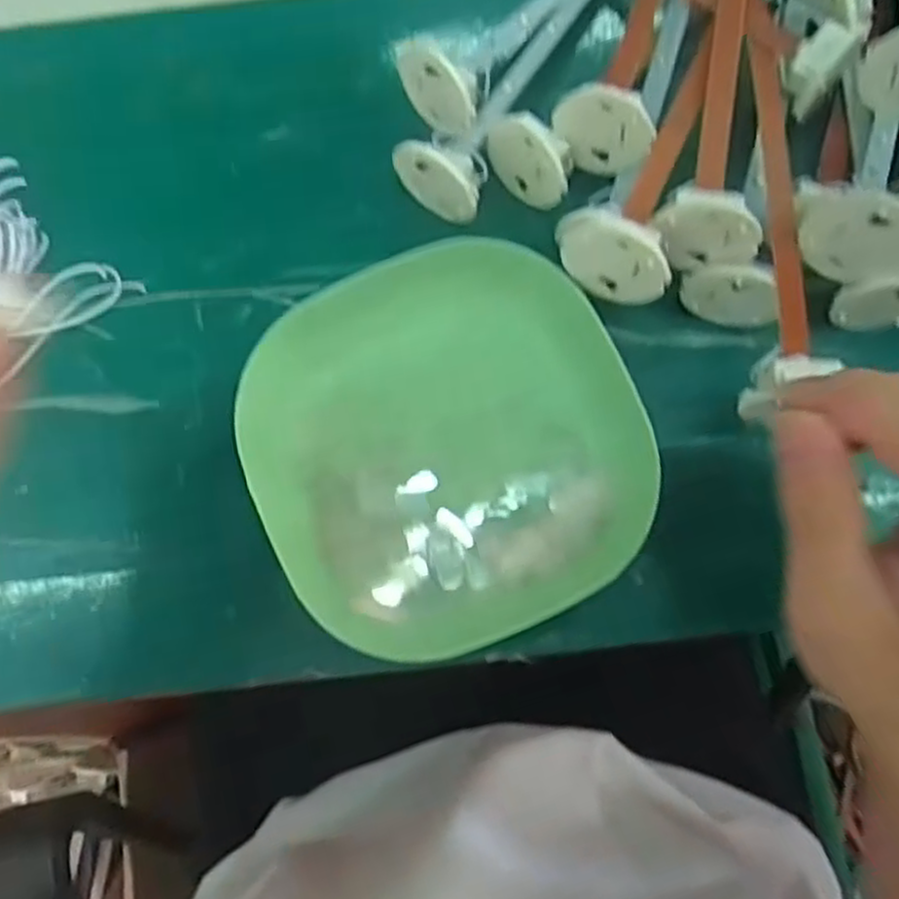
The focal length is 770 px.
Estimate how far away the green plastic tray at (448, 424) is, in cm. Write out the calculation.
Opposite edges: (269, 545), (626, 367)
Real size: about 15.3 cm
Size in the image = sqrt((626 - 269)^2 + (545 - 367)^2) = 399 px
Distance from the camera = focal length * real size / size in the image = 770 * 15.3 / 399 = 29.5 cm
